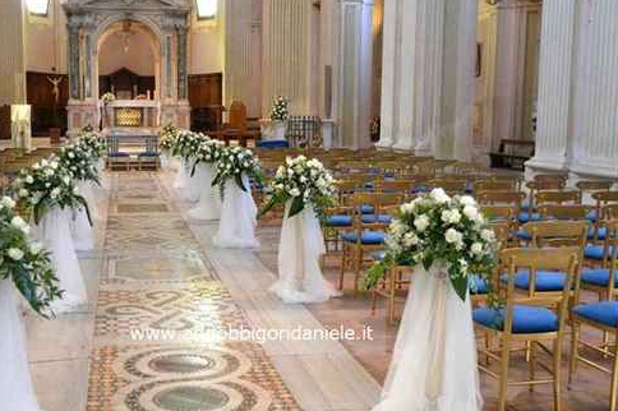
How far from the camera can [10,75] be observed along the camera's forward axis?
35.4 metres

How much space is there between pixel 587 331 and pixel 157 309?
12.9ft

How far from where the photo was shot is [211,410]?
535cm

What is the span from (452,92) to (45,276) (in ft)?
46.1

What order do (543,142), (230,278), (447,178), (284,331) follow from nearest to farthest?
1. (284,331)
2. (230,278)
3. (447,178)
4. (543,142)

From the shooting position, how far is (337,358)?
6575 mm

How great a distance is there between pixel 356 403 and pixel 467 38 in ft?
43.8

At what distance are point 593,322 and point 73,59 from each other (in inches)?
1282

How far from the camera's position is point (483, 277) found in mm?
5065

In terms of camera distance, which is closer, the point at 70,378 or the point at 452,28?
the point at 70,378

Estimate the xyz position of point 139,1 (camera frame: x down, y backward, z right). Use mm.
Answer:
(-8625, -35798, -7170)

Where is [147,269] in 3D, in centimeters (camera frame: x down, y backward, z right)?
(77, -1004, -194)

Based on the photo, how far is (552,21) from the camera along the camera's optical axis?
1317 cm

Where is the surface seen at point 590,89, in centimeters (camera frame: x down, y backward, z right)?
(-161, -1223, 393)

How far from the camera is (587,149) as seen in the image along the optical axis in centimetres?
1227

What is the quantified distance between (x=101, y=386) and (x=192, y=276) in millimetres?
3981

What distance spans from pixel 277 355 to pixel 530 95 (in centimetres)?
2075

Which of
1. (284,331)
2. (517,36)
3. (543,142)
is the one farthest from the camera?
(517,36)

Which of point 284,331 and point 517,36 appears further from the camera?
point 517,36

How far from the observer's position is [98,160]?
1641 cm

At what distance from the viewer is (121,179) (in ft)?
73.9

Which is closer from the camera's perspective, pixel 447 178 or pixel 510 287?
pixel 510 287

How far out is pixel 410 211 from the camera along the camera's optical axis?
5.21m
